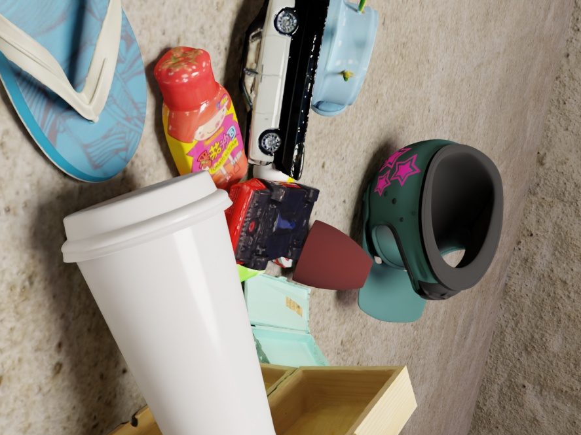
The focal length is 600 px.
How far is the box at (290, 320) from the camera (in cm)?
77.1
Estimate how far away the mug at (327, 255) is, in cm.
80.1
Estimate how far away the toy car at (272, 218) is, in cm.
60.5
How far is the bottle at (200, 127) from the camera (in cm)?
52.8
